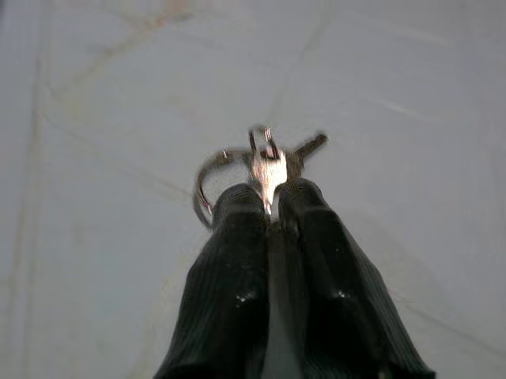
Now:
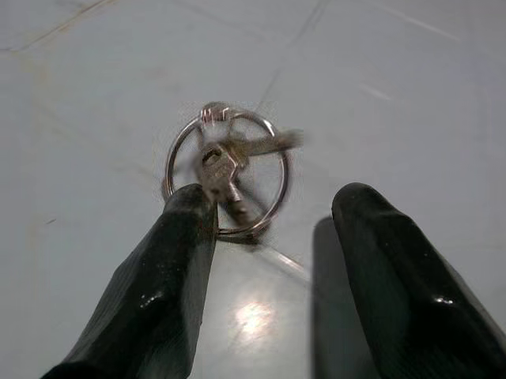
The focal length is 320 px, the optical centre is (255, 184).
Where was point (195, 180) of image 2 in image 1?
[244, 182]
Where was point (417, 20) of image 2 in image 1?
[428, 32]
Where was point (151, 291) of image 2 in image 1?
on the gripper
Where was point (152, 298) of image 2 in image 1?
on the gripper
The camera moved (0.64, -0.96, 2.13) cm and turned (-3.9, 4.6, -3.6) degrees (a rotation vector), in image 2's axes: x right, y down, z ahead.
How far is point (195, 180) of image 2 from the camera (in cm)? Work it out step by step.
In image 1: (244, 182)
Lens distortion: small
Without the rotation = (244, 182) rotated by (3.9, -4.6, 3.6) degrees = (219, 159)
Shift in x = 219 - 195 = 24 px
Pixels from centre = 219 - 255 = -36 px
Depth = (focal length * move right - pixels from centre * move ahead) / shift = (320 * 0.64 - (-36) * 2.13) / 24 = (204.8 - (-76.68)) / 24 = 281.48 / 24 = 11.7 cm
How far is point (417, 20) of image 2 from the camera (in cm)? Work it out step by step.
In image 1: (428, 32)
Lens distortion: small
Without the rotation = (428, 32) rotated by (3.9, -4.6, 3.6) degrees = (411, 22)
Shift in x = 411 - 417 = -6 px, too small to triangulate
Depth ≈ 20.7 cm
